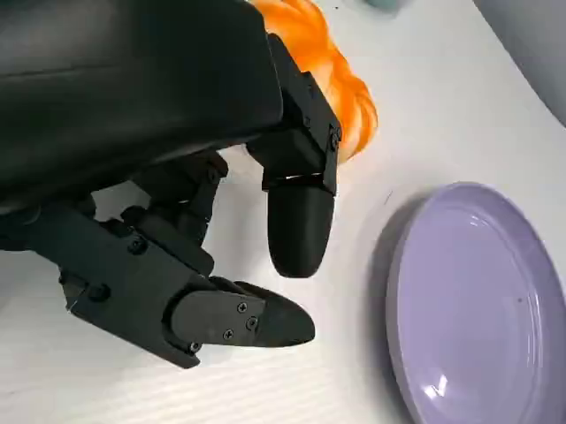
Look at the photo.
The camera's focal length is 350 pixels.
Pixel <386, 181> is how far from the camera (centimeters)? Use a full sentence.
Pixel <386, 181> appears at a camera distance of 24.5 centimeters.
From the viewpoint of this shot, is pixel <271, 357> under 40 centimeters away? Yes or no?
yes
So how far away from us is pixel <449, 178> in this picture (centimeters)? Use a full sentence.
The distance between the lens and pixel <449, 178> is 28.1 centimeters.
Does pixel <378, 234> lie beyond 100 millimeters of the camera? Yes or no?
yes
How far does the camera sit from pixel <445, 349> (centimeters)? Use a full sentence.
Looking through the camera, pixel <445, 349> is about 23.7 centimeters away.
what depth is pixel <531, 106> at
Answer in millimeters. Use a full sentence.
Measured from the camera, pixel <531, 106> is 385 millimeters away.
